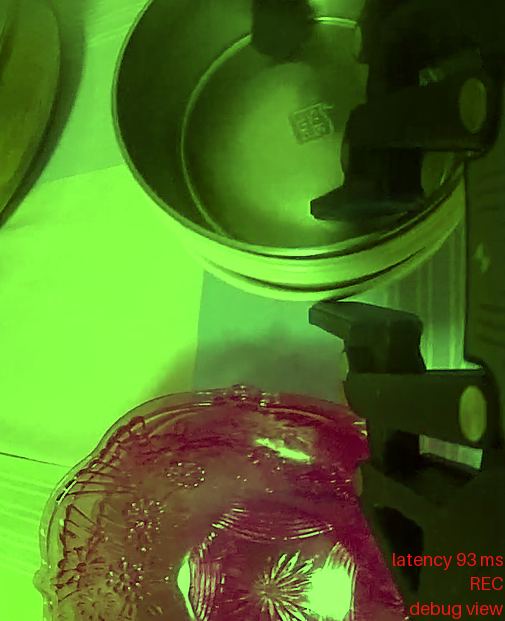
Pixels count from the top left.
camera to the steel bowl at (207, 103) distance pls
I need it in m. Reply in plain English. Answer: 0.176 metres, roughly.
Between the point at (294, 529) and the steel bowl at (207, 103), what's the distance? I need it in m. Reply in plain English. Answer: About 0.173 metres.
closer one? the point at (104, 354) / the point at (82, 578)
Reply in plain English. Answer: Going with the point at (82, 578).
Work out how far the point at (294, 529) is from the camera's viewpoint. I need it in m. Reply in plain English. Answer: Close to 0.211 metres.
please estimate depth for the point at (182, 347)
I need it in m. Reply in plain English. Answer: 0.250 metres from the camera.
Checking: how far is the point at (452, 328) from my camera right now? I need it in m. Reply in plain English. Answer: The camera is 0.208 metres from the point at (452, 328).
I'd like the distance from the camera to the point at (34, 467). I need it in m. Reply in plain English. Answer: The depth is 0.270 metres.
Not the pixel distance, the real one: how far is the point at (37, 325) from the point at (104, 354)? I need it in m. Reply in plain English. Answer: The distance is about 0.051 metres.
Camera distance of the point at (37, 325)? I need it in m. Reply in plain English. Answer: I'd estimate 0.283 metres.
